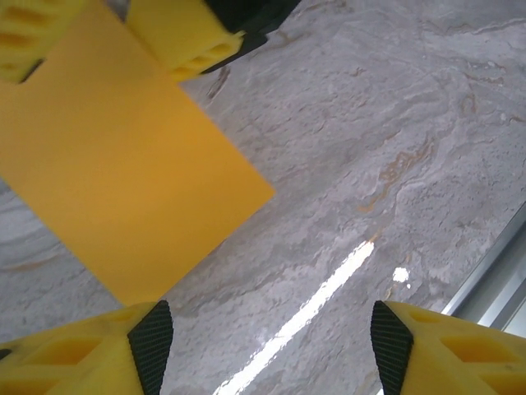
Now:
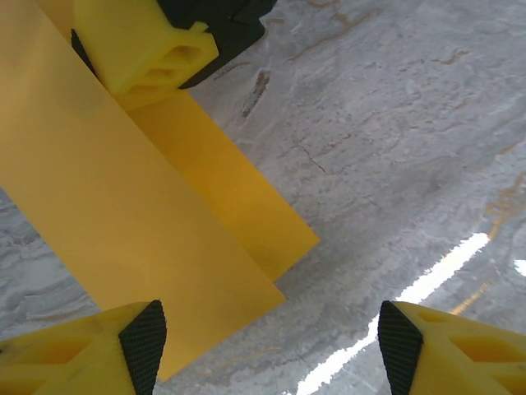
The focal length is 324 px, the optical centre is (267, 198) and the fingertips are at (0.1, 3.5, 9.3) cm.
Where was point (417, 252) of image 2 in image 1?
[338, 205]
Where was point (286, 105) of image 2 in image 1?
[243, 93]
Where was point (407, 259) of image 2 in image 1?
[331, 210]
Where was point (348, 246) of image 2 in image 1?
[290, 200]
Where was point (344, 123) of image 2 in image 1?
[286, 110]
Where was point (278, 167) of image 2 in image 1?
[237, 139]
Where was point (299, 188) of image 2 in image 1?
[254, 155]
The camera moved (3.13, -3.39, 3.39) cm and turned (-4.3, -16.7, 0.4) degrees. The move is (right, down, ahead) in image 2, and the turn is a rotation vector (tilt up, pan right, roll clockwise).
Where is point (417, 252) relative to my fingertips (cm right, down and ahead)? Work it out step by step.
Same point in image 1: (338, 205)
Lens distortion: small
Corrected for the turn = (338, 205) rotated by (4.3, 16.7, -0.4) degrees = (447, 179)
Disparity in y = 179 − 252 = -73 px
Pixels from centre = 179 − 198 = -19 px
Depth = (focal length × move down − pixels from centre × move ahead) ÷ disparity = (324 × (-3.39) − (-19) × 3.39) ÷ (-73) = (-1098.36 − (-64.41)) ÷ (-73) = -1033.95 ÷ (-73) = 14.2 cm
Right of the camera = (x − centre x) × depth ÷ focal length = (417 − 267) × 14.2 ÷ 324 = 6.6 cm
Down from the camera = (y − centre y) × depth ÷ focal length = (252 − 198) × 14.2 ÷ 324 = 2.4 cm
From the fingertips = (right, down, depth) − fingertips = (6.6, 2.4, 14.2) − (0.1, 3.5, 9.3) = (6.5, -1.1, 4.9) cm
Between the fingers? no
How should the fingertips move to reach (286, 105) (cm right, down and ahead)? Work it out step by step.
Same point in image 1: (243, 93)
Lens distortion: small
Corrected for the turn = (243, 93) rotated by (4.3, 16.7, -0.4) degrees = (338, 63)
Disparity in x = 338 − 286 = 52 px
Pixels from centre = 338 − 267 = 71 px
Depth = (focal length × move right − pixels from centre × move ahead) ÷ disparity = (324 × 3.13 − 71 × 3.39) ÷ 52 = (1014.12 − 240.69) ÷ 52 = 773.43 ÷ 52 = 14.9 cm
Right of the camera = (x − centre x) × depth ÷ focal length = (286 − 267) × 14.9 ÷ 324 = 0.9 cm
Down from the camera = (y − centre y) × depth ÷ focal length = (105 − 198) × 14.9 ÷ 324 = -4.3 cm
From the fingertips = (right, down, depth) − fingertips = (0.9, -4.3, 14.9) − (0.1, 3.5, 9.3) = (0.8, -7.8, 5.6) cm
Between the fingers? no
